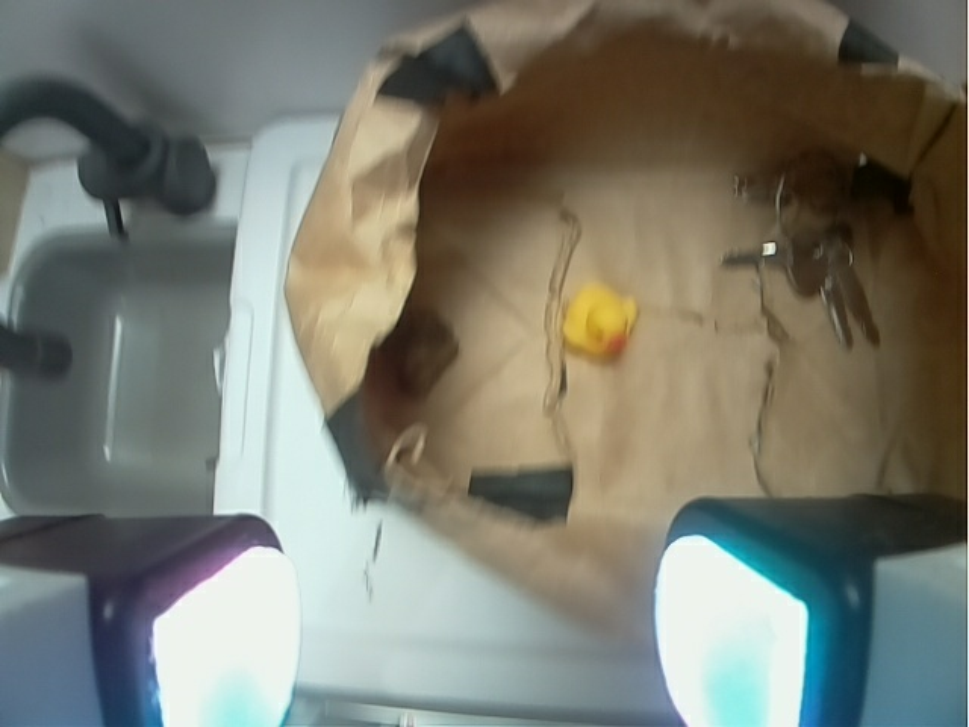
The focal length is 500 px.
If the image were flipped so that up becomes down, which side of the yellow duck would the dark faucet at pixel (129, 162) be on, left or right?
A: left B: right
-> A
In this photo, which edge of the dark faucet faces toward the yellow duck: left or right?
A: right B: left
-> A
